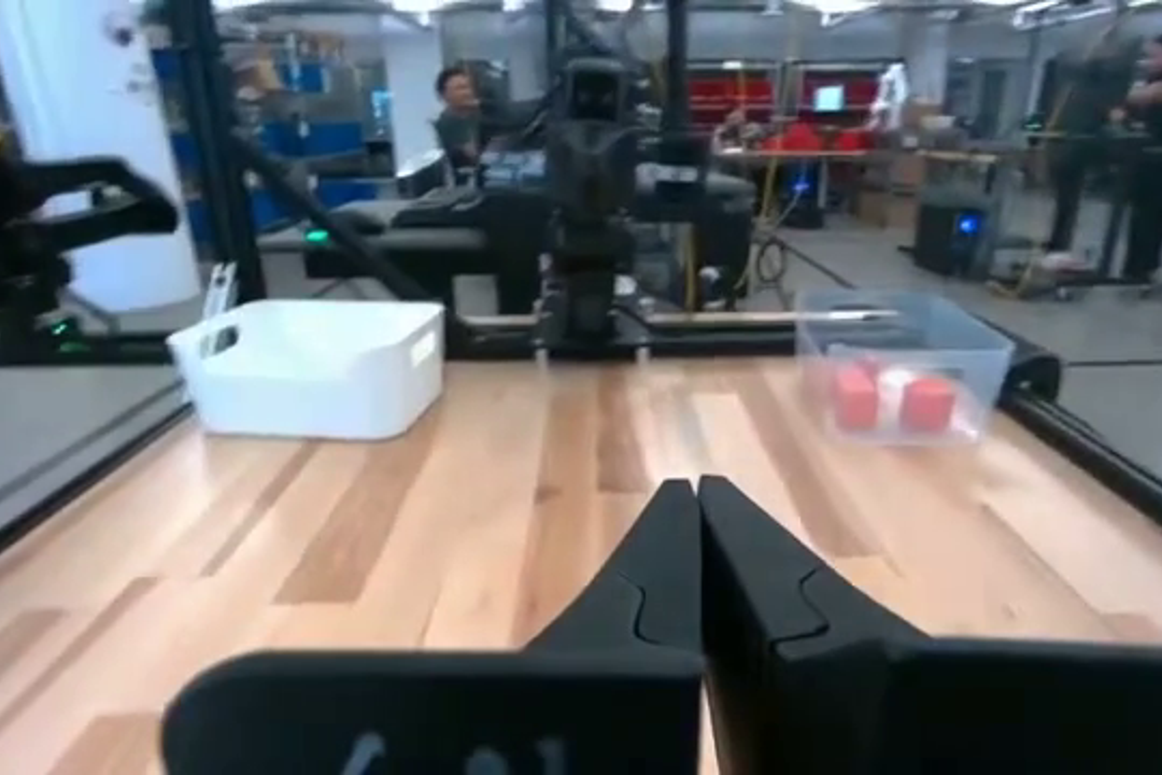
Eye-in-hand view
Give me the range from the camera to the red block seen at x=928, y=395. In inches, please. Measured from the camera, the red block seen at x=928, y=395 is 21.1 in away.
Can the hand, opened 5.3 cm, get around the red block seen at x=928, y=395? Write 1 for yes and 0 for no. 1
